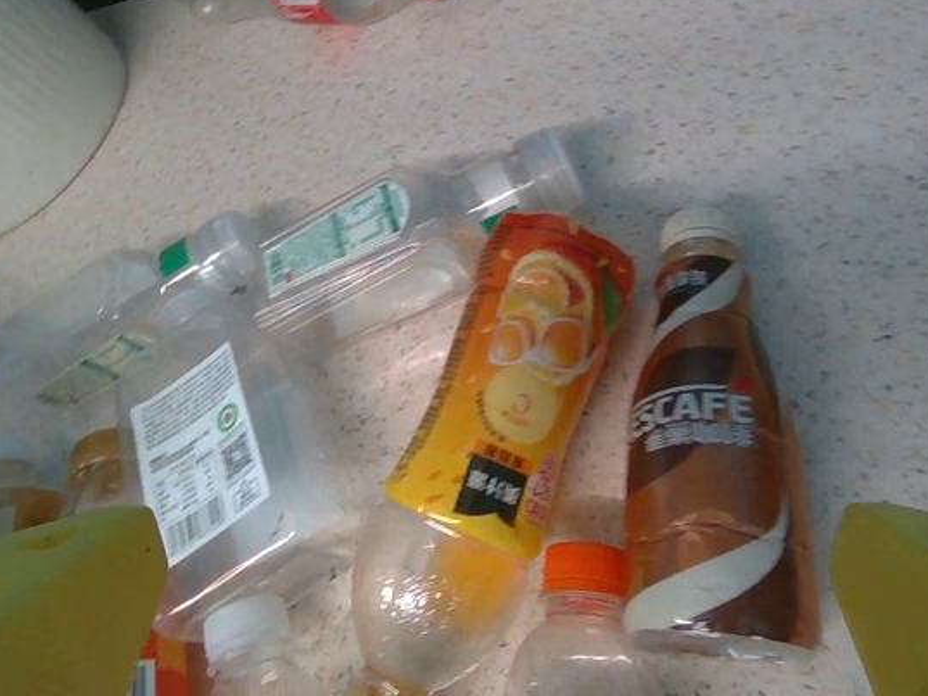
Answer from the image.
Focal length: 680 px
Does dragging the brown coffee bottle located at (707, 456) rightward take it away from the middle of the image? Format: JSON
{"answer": "yes"}

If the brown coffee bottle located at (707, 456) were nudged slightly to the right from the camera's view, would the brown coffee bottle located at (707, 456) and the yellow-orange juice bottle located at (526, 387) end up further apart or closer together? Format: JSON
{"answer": "further apart"}

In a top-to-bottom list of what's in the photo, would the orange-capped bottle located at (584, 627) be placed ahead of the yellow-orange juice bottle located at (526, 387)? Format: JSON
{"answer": "no"}

